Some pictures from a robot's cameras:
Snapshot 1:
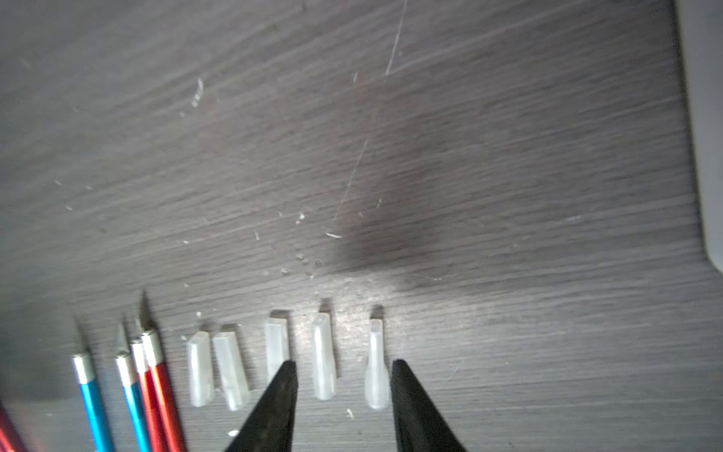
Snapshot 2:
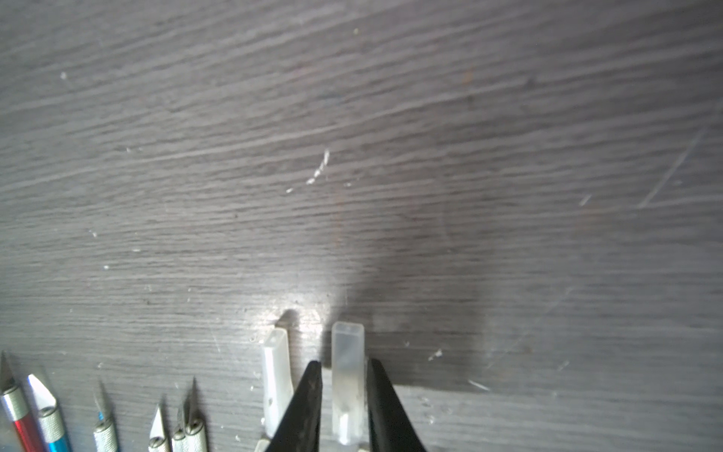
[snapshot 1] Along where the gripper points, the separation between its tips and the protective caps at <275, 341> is 3.5 cm.
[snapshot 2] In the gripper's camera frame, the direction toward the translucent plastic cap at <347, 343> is up.
